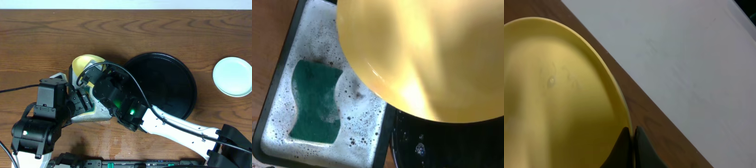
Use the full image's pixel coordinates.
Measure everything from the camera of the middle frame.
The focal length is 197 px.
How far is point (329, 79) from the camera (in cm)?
29.1
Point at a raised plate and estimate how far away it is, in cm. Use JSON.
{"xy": [447, 54], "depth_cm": 18.3}
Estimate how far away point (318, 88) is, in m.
0.285
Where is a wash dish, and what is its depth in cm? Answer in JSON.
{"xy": [275, 121], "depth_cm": 28.4}
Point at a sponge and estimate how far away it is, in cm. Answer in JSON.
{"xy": [316, 103], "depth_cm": 28.4}
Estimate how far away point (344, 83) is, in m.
0.318
